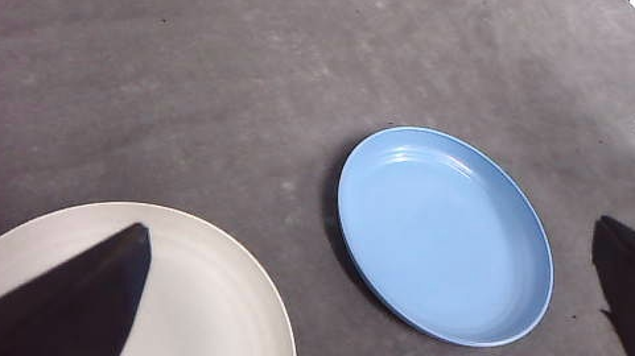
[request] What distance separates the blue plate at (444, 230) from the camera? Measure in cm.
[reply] 51.6 cm
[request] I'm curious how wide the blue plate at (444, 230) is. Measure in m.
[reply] 0.197 m
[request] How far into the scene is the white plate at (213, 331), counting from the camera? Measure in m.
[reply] 0.383 m
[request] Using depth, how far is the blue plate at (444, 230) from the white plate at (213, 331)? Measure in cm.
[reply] 21.3 cm
